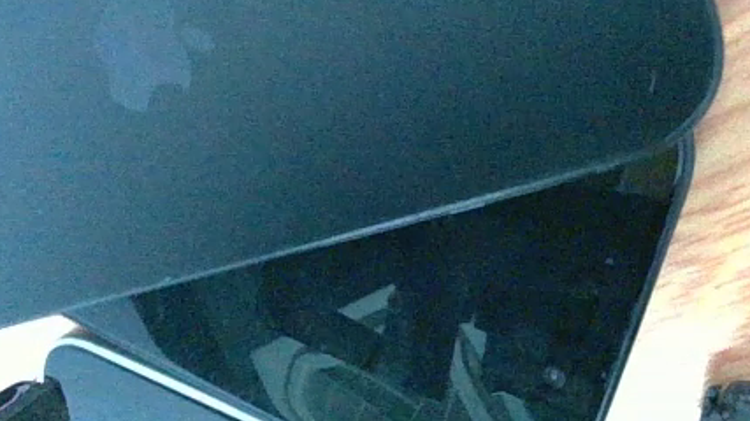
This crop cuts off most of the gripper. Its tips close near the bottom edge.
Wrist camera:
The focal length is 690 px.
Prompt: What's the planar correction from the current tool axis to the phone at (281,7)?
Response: left 0.5 inches, up 2.0 inches

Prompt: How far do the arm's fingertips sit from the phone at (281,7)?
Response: 2.3 inches

